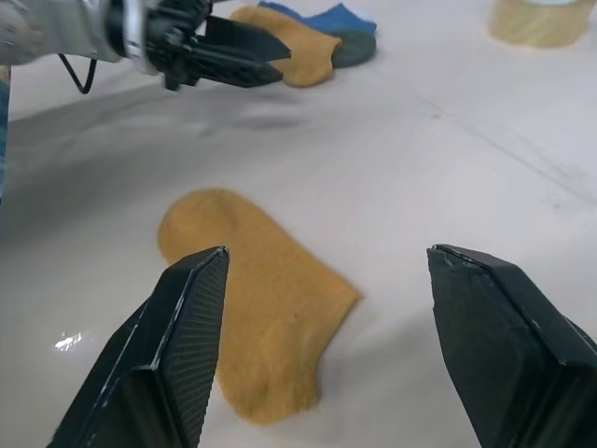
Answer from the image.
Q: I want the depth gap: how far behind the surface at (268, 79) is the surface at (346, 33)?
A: 14.4 cm.
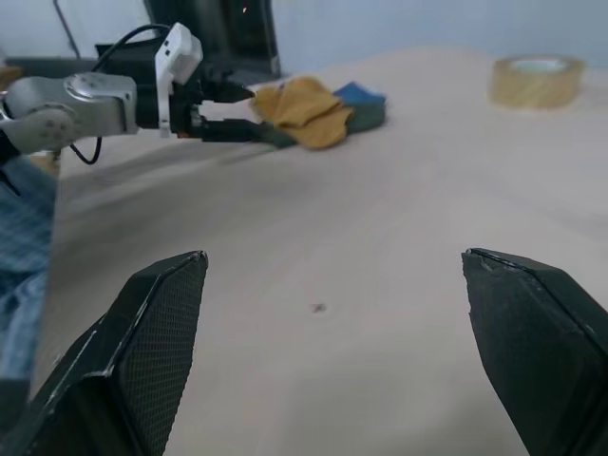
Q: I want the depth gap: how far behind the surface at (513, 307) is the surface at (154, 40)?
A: 33.6 cm.
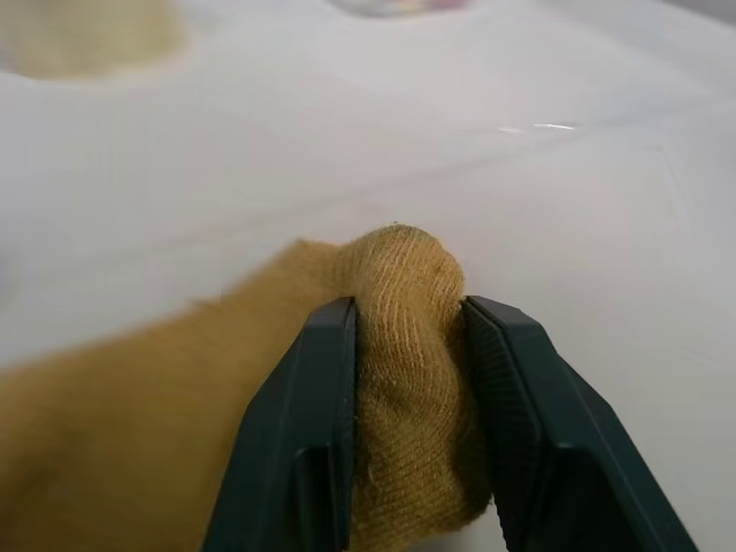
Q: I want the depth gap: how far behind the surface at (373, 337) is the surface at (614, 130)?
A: 12.9 cm.
